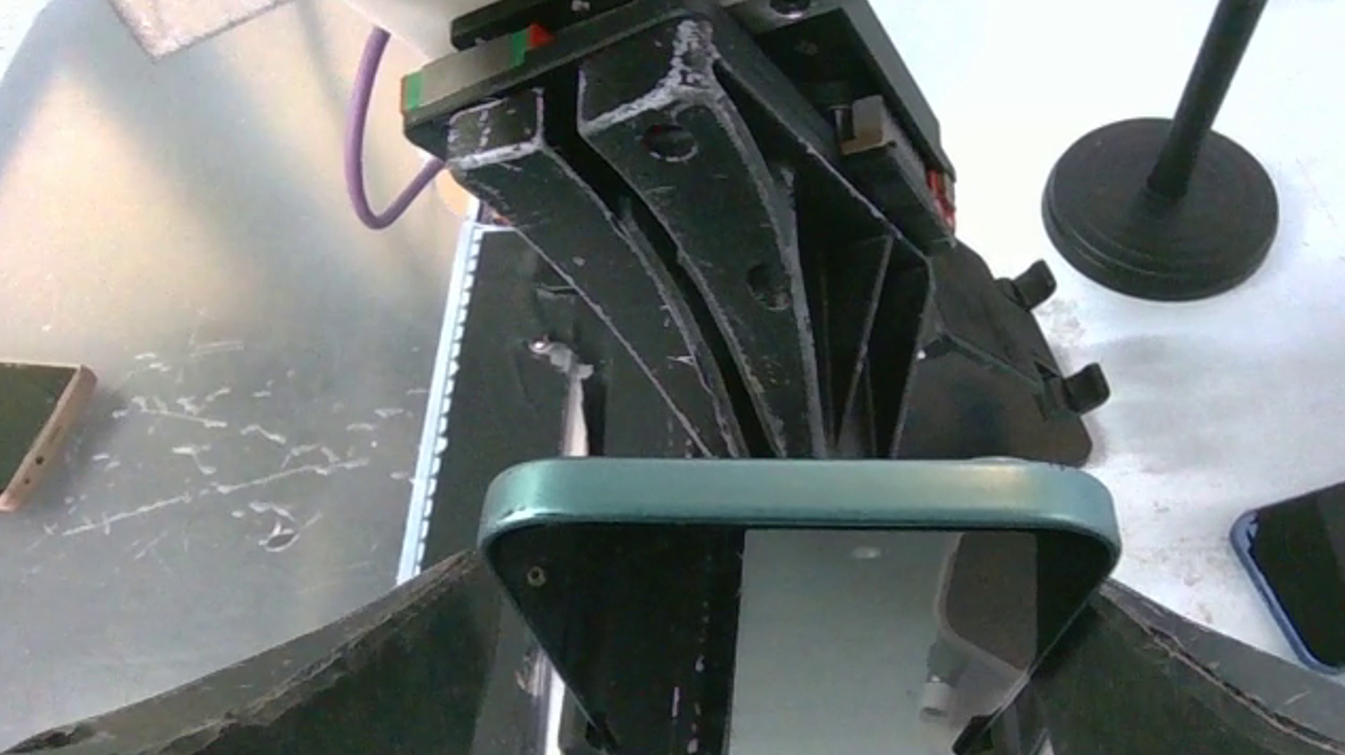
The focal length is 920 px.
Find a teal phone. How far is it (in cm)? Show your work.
Location: (798, 616)
Endpoints: (532, 627), (1063, 630)
Apparent size = √((1063 − 532)² + (630 − 627)²) = 531 px
Real size ≈ 6.9 cm
Distance = focal length × real size ÷ apparent size = 920 × 6.9 ÷ 531 = 12.0 cm
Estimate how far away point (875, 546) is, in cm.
9.8
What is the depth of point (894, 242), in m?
0.192
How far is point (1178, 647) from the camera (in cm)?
9.9
